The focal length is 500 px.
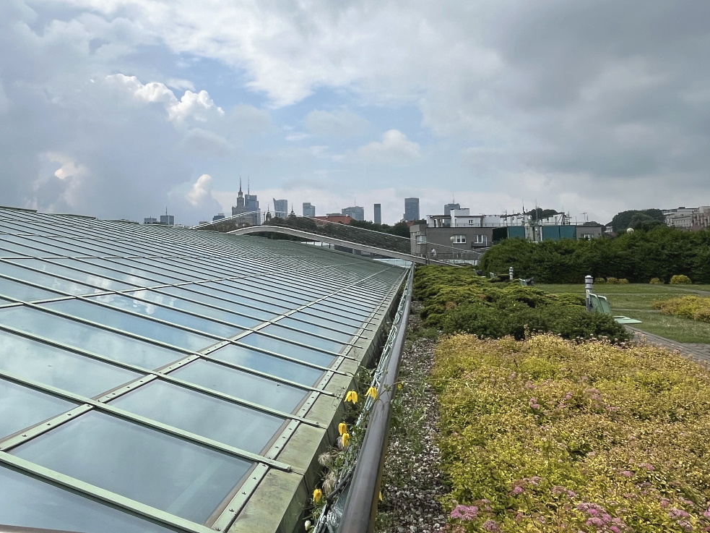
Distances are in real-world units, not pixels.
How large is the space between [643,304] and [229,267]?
2159 cm

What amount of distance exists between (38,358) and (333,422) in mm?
2330

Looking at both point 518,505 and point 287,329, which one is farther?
point 287,329

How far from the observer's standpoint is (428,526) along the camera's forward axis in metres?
4.95

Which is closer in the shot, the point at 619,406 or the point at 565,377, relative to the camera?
the point at 619,406

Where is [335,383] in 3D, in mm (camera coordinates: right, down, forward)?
(-203, 1218, 5243)

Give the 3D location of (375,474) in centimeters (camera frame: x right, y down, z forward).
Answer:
(11, 112, 271)

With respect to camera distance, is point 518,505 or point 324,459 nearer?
point 324,459

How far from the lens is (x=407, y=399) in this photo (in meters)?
6.94

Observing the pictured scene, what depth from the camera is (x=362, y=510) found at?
7.55 feet

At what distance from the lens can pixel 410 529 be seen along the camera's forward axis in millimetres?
4895

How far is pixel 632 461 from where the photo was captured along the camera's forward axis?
5247 mm

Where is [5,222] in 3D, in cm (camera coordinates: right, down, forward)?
(-908, -114, 1312)

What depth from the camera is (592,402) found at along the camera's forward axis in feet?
23.5

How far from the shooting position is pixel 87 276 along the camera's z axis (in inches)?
304

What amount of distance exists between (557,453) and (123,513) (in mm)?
4654

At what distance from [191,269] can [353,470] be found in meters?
9.20

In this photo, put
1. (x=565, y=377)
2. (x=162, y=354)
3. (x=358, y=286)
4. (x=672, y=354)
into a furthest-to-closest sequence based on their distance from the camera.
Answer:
1. (x=358, y=286)
2. (x=672, y=354)
3. (x=565, y=377)
4. (x=162, y=354)

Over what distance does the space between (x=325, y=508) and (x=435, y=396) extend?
6142 mm

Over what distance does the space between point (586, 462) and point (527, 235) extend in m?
63.0

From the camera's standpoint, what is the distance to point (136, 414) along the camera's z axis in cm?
326

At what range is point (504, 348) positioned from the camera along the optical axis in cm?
1102

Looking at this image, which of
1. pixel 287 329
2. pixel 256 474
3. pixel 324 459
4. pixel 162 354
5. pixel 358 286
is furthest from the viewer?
pixel 358 286
